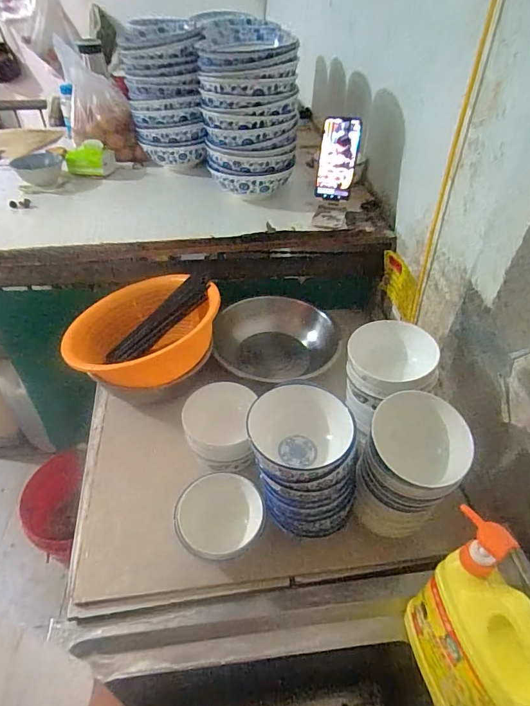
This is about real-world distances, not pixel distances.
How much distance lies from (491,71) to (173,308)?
0.626 m

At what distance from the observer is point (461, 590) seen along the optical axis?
1.439 feet

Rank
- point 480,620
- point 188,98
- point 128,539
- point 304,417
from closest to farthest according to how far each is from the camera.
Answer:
point 480,620
point 304,417
point 128,539
point 188,98

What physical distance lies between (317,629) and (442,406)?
34.6 cm

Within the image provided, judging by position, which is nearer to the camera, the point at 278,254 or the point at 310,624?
the point at 310,624

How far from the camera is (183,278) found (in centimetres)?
86.3

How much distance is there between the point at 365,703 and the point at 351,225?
877 millimetres

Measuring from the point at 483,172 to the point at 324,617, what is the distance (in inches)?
26.58

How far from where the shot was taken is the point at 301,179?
1183 millimetres

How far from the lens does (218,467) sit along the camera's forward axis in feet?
2.183

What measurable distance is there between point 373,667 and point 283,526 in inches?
13.04

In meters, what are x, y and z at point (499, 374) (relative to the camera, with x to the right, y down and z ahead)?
(0.328, 0.030, 0.589)

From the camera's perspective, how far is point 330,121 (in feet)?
2.829

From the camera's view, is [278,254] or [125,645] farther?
[278,254]

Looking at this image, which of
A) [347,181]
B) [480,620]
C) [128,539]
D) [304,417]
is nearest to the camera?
[480,620]

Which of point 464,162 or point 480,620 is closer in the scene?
point 480,620

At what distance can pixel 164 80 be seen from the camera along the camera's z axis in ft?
3.270

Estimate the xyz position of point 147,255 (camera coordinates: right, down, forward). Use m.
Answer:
(-0.247, -0.206, 0.877)

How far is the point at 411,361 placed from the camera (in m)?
0.629

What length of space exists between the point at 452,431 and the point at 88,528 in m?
0.535

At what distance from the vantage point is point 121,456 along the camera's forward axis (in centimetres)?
73.1

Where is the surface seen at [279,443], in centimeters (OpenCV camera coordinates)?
(1.9, 11.6, 54.0)

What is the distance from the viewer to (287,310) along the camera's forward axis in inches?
37.60
